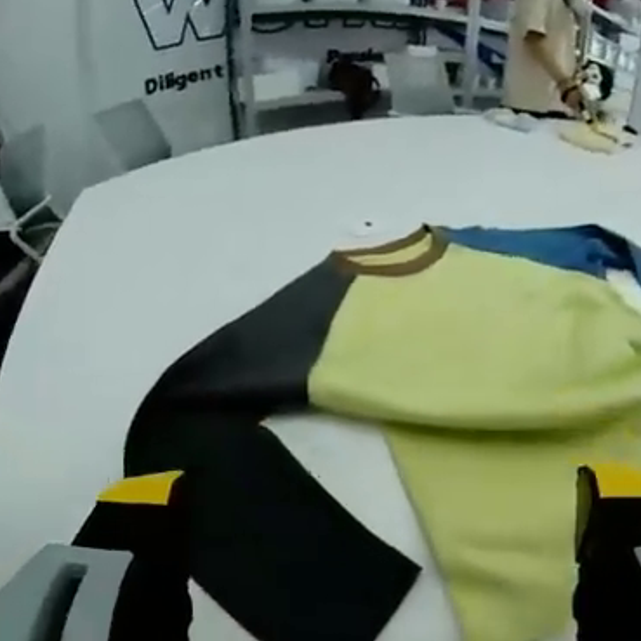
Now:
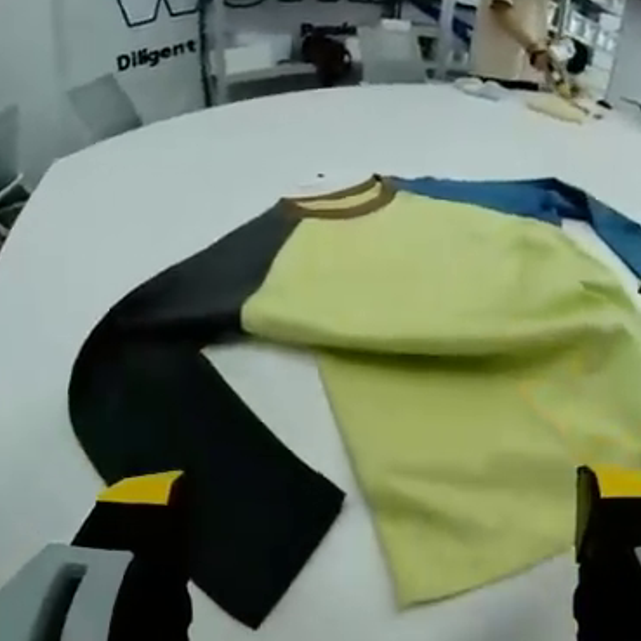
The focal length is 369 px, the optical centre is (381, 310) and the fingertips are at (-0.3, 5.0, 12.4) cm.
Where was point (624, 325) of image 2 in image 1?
out of view
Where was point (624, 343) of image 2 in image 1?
out of view
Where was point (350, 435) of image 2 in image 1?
[422, 510]
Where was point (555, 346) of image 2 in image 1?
[608, 419]
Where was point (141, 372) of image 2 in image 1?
[203, 445]
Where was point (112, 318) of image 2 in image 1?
[166, 382]
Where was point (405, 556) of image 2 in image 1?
[475, 618]
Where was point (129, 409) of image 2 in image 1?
[192, 480]
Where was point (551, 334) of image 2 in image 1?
[604, 407]
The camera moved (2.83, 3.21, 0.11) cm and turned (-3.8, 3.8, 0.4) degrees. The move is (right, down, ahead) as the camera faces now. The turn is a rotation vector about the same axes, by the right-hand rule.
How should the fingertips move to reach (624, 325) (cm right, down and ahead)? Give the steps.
Match in image 1: out of view, so can't triangulate
Depth ≈ 21.1 cm
Right of the camera ≈ 16.5 cm
Down from the camera ≈ 1.0 cm
Offset = (right, down, depth) − fingertips = (16.5, 1.0, 21.1) − (-0.3, 5.0, 12.4) = (16.8, -4.0, 8.7) cm
Between the fingers? no
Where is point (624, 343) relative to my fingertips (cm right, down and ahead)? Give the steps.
Match in image 1: out of view, so can't triangulate
Depth ≈ 21.1 cm
Right of the camera ≈ 16.5 cm
Down from the camera ≈ 2.2 cm
Offset = (right, down, depth) − fingertips = (16.5, 2.2, 21.1) − (-0.3, 5.0, 12.4) = (16.8, -2.8, 8.7) cm
Between the fingers? no
